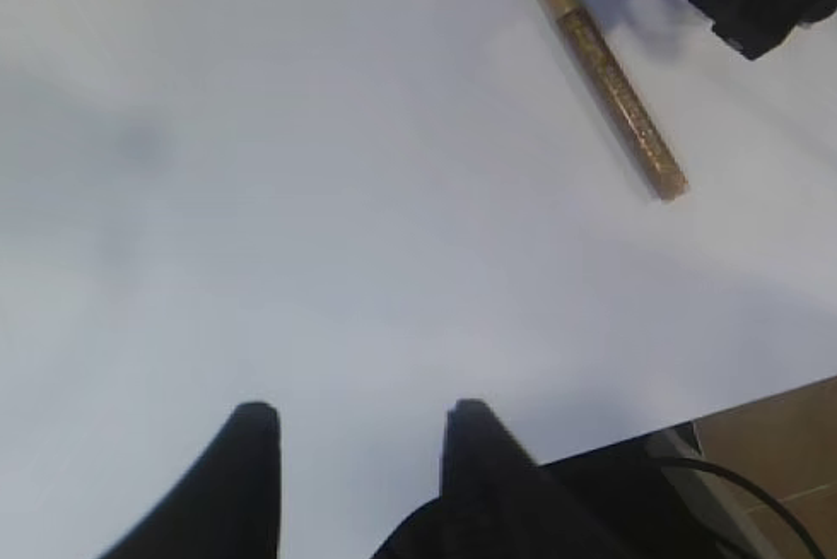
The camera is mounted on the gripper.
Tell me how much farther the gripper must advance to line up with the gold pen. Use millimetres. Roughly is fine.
Around 284 millimeters.
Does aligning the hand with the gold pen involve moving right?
Yes.
